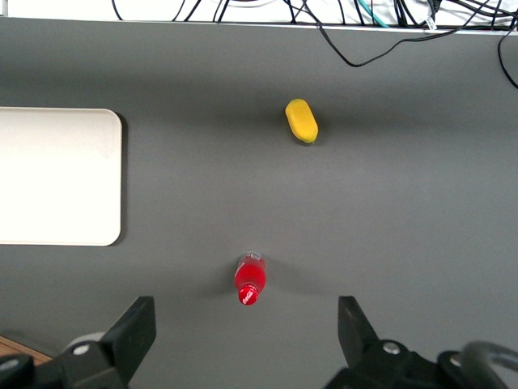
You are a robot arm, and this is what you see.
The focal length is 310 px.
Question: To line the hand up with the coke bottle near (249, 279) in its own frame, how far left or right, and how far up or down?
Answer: left 1.2 cm, then down 11.5 cm

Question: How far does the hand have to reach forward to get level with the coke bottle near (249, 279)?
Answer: around 30.3 cm

